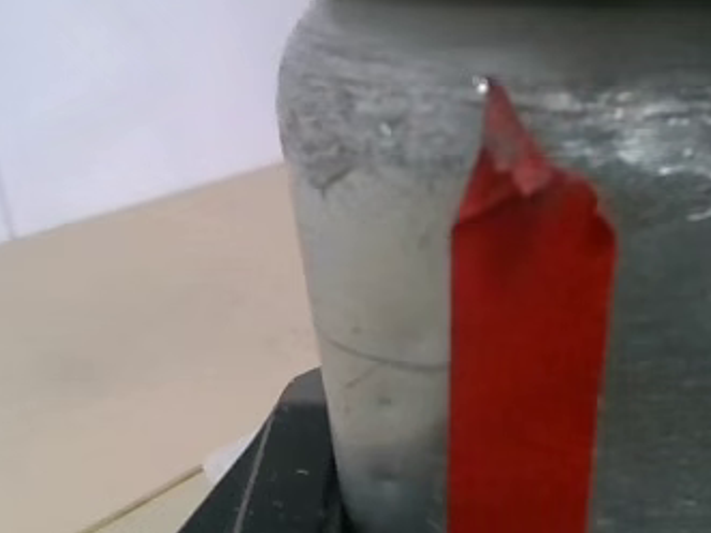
Query: Guess how far pixel (675,125) is from the lens. Report lengths in millimeters. Number only.
Result: 52
Query: Depth estimate for the red strip seen at (527,480), please. Report lengths in millimeters. Number only.
Result: 55
Query: Find the distance between the red strip seen at (527,480) and pixel (316,445). Report lengths in millimeters. Number only.
Result: 22
Query: distance camera pixel (387,258)
Report lengths in millimeters. Number only.
Result: 58
Query: Say the depth of pixel (308,256). Report lengths in millimeters. Number only.
Result: 64
Query: For the log: distance between pixel (387,258) and pixel (394,69)? Report lengths in millimeters. Number only.
Result: 13
